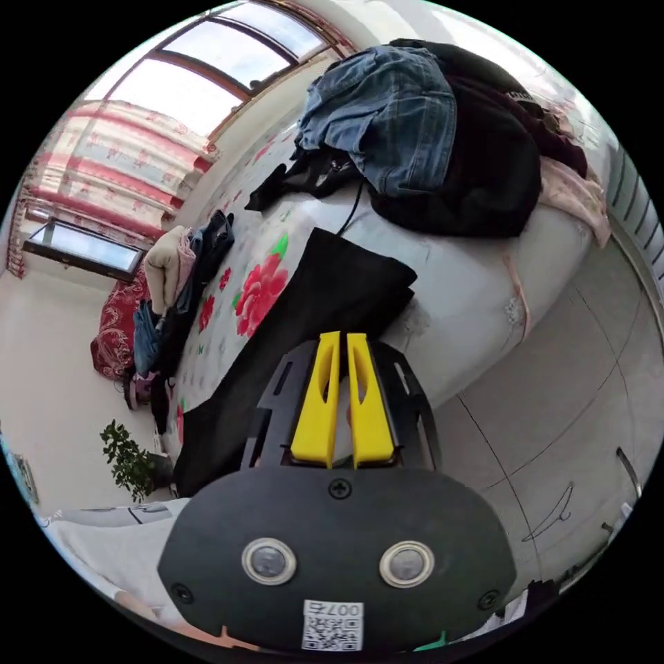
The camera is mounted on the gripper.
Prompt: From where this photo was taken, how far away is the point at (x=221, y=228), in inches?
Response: Roughly 22.7 inches

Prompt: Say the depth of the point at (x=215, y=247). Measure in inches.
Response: Roughly 21.2 inches

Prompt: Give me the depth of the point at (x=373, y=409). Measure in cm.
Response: Roughly 7.3 centimeters

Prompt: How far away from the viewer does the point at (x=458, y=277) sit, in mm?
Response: Roughly 171 millimeters

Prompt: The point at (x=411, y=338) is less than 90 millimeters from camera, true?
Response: No

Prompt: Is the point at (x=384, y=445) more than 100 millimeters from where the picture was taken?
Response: No

